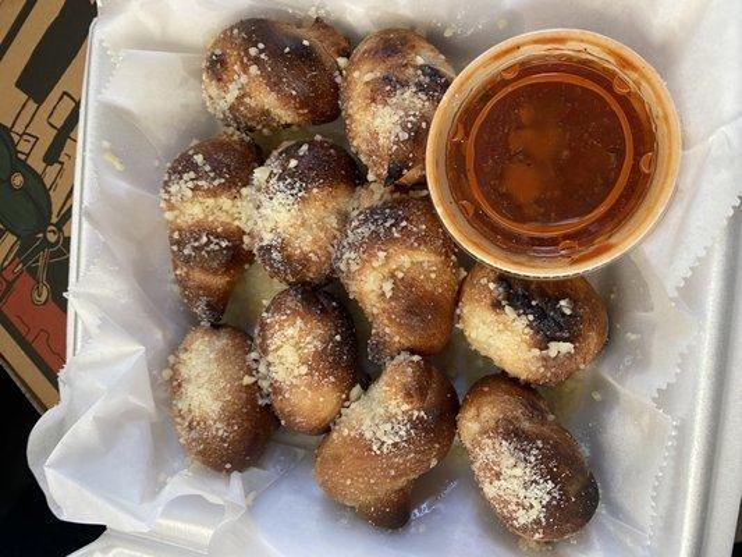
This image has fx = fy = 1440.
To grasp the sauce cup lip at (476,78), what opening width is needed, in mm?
73 millimetres.
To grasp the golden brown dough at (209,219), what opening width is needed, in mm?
25 millimetres.
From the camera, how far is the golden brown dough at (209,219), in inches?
18.0 inches.
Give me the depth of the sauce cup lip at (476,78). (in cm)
41.9 centimetres.
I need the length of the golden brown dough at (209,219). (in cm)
5.9 centimetres.
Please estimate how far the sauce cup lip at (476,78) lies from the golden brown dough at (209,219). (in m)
0.099 metres.
